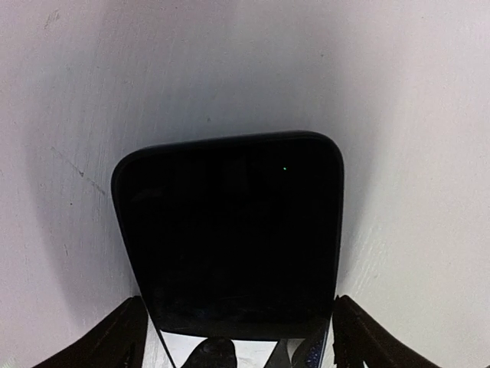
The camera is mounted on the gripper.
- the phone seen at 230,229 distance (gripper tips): 4.0 cm
